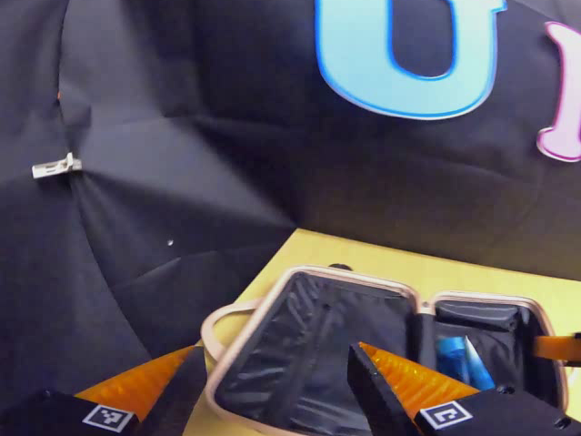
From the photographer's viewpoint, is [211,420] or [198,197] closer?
[211,420]

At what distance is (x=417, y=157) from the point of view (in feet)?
1.521

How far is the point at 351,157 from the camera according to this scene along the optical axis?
50.5 centimetres

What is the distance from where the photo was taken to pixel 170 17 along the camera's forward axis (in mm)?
356

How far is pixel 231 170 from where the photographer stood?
1.946 ft

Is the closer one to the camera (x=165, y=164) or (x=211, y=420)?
(x=211, y=420)

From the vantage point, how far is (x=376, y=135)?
1.500ft

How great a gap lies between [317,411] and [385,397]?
0.251 m

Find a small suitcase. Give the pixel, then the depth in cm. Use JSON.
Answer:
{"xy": [330, 276], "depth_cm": 50.0}

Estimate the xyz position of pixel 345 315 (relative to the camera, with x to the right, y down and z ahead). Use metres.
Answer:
(0.088, 0.173, 0.428)

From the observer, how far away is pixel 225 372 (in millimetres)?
301

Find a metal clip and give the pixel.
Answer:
[55, 167]

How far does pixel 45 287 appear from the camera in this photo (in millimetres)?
339

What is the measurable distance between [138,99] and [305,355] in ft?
1.777

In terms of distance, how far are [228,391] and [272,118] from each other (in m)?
0.481

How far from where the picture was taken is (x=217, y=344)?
36.2cm

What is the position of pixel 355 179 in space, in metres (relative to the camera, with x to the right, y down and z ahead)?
(0.124, -0.082, 0.541)

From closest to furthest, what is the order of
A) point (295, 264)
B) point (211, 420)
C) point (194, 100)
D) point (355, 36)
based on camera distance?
point (211, 420) → point (355, 36) → point (194, 100) → point (295, 264)

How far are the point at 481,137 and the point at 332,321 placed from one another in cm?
41.9
